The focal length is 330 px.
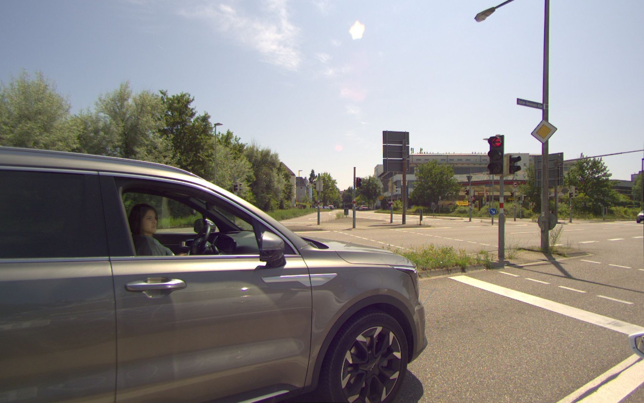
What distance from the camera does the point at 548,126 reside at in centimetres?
1096

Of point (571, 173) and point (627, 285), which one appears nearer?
point (627, 285)

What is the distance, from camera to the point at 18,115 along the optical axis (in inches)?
680

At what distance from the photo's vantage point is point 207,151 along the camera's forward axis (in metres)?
27.9

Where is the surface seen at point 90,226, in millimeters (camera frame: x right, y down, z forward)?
(-1170, 107, 1650)

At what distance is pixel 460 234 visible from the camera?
1526 centimetres

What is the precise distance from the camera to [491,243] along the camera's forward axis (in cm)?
1224

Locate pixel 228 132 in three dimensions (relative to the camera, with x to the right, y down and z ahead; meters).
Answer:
(-10.55, -7.54, 36.47)

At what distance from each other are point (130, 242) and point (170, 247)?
64 centimetres

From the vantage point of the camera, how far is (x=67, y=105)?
64.7ft

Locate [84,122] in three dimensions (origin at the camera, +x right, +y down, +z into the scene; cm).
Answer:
(-1480, -481, 2032)

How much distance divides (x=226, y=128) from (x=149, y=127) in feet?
44.9

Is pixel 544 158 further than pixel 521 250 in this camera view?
Yes

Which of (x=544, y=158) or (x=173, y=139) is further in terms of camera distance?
(x=544, y=158)

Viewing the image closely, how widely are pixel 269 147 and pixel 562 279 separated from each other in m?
40.5

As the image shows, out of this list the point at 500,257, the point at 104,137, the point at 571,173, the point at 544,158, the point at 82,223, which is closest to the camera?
the point at 82,223

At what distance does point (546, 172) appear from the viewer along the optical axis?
1314 inches

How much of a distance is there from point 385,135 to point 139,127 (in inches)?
670

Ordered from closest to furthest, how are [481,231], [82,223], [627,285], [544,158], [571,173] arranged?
[82,223] → [627,285] → [481,231] → [544,158] → [571,173]

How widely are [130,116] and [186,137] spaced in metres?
4.89

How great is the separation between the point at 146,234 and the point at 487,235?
50.3 ft

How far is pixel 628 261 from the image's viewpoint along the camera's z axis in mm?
9008

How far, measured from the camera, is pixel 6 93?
1578cm
